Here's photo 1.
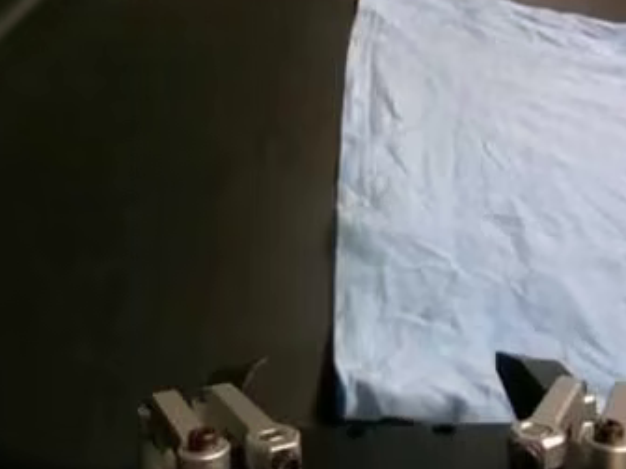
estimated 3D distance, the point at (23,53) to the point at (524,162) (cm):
32.3
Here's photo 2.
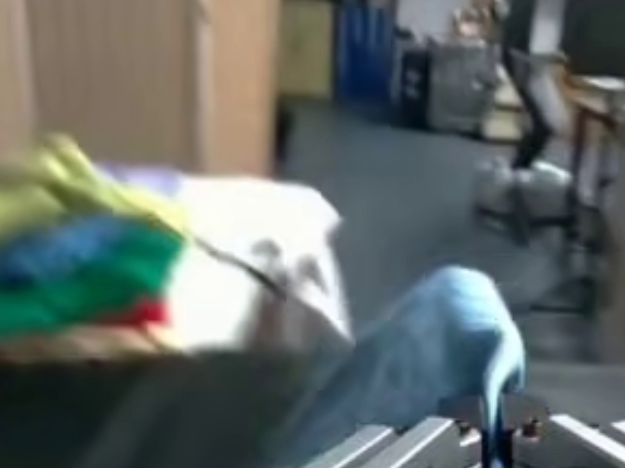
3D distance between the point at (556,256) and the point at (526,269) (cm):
26.0
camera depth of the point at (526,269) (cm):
309.2
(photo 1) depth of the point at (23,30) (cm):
42.0
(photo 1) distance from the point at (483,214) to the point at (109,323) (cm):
19.4
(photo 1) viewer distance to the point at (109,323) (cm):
26.4
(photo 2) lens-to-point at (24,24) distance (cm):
218.2
